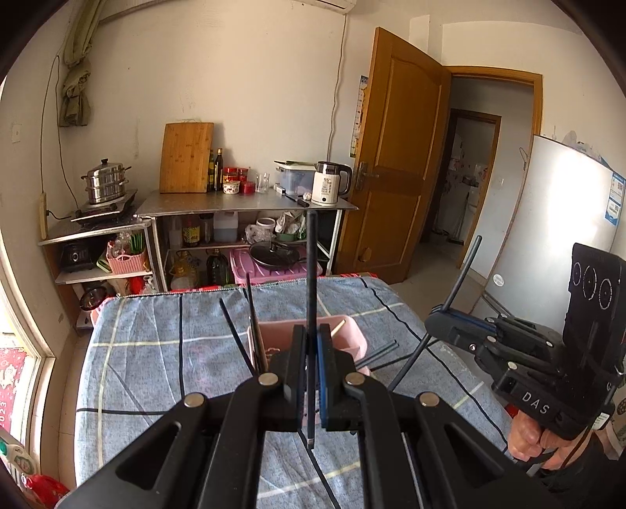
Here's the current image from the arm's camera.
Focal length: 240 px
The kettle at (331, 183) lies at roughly 1.22m from the camera.
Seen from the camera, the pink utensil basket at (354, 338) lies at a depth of 0.32m.
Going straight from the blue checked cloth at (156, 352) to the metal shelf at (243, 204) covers 0.94m.
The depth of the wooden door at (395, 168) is 1.44m.
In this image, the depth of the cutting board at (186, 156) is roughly 1.17m.
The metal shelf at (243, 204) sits 1.16m from the camera.
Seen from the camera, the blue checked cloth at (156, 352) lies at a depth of 0.37m.
